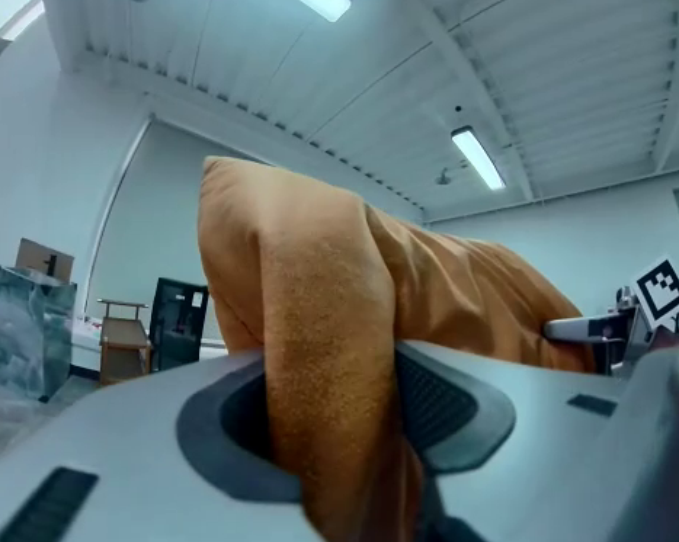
Question: quick q: the surface at (371, 34) farther from cam than the surface at (300, 372)? Return a boolean.
Answer: True

Question: So how far away from us is the surface at (298, 57) in this picture? Tell me briefly.
Answer: Depth: 1.27 metres.

Question: Along the viewing direction, how far away is the surface at (468, 103)? Answer in a sentence.
Answer: I'd say 1.47 metres.

Question: Any idea how far the surface at (298, 57) is from the surface at (470, 86)? Answer in a sentence.
Answer: They're about 1.40 metres apart.

Question: What is the distance between the camera and the surface at (399, 214)? Answer in a sentence.
Answer: The depth is 3.56 metres.

Question: How far is the surface at (470, 86) from where the picture was taken? Answer in a sentence.
Answer: I'd say 1.15 metres.

